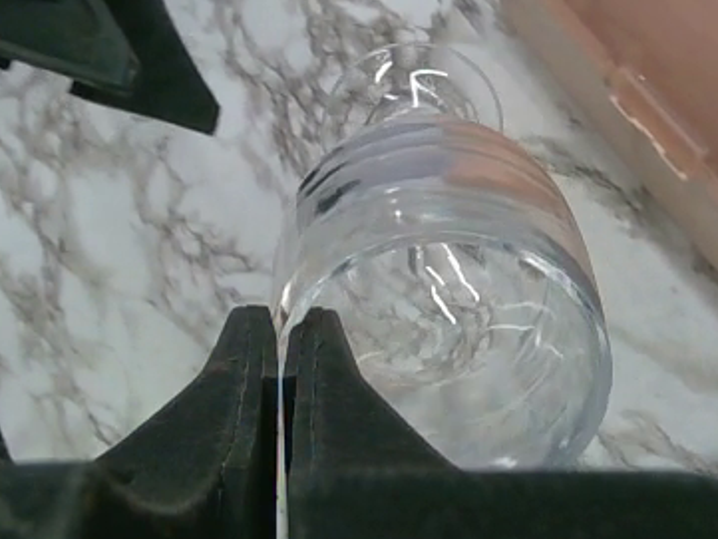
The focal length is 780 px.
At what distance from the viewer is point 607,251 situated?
54.3 cm

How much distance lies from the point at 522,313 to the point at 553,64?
441mm

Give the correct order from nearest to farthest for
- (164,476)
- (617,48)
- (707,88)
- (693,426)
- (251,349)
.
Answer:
(164,476)
(251,349)
(707,88)
(617,48)
(693,426)

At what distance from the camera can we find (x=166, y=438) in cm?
8.5

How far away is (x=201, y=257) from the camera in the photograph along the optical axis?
0.598 metres

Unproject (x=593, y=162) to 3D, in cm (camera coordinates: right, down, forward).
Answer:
(16.9, -7.8, 56.8)

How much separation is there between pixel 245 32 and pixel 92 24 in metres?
0.428

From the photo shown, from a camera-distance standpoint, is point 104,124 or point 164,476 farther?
point 104,124

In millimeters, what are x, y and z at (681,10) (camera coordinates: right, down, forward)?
(161, -130, 389)

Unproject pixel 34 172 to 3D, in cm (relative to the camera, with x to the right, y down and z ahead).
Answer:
(-28.0, -8.4, 65.7)

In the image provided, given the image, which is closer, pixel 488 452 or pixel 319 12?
pixel 488 452

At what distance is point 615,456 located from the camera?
49.7 cm

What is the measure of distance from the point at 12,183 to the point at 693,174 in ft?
1.742

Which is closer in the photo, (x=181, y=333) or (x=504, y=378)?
(x=504, y=378)

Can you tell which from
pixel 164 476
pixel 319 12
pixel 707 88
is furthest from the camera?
pixel 319 12

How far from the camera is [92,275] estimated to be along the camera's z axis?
0.610m

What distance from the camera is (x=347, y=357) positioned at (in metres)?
0.116

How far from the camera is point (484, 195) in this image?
0.176 m

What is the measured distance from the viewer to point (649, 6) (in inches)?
16.12

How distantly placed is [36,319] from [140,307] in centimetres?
8.8

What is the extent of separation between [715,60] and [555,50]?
174 millimetres

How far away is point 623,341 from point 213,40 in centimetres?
41.7

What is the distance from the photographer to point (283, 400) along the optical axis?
0.336 feet
